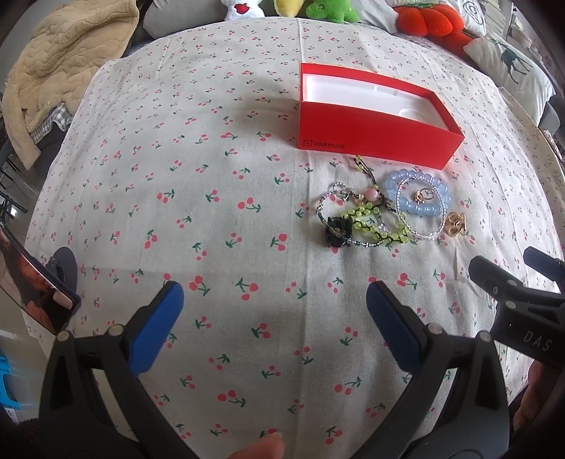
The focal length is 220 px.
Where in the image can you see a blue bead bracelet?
(422,209)

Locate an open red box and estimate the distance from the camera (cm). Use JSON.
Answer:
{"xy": [374, 132], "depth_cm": 17.4}

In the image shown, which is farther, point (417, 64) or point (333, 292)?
point (417, 64)

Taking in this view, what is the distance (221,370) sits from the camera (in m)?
0.118

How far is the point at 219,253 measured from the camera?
0.160 metres

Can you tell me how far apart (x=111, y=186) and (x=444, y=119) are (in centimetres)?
39.9

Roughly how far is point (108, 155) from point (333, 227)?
0.967 ft

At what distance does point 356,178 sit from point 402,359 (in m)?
0.159

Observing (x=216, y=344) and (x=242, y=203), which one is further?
(x=242, y=203)

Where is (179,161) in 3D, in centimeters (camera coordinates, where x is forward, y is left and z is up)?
(20.0, 9.4, 6.2)

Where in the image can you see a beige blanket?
(59,67)

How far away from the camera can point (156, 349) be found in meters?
0.068

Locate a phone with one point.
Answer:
(31, 282)

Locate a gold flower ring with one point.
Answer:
(455, 223)

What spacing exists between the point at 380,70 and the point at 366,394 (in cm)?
44.6

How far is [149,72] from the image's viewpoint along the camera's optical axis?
13.07 inches

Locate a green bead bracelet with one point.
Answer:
[373, 229]

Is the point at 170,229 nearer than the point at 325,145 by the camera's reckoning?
Yes

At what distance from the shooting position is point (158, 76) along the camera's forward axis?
0.320 m

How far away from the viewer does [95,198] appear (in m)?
0.196

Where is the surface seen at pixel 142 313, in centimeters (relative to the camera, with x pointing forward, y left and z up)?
(7.2, 5.4, -3.7)

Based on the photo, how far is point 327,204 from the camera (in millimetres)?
177

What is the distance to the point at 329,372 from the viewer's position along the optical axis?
0.113 meters
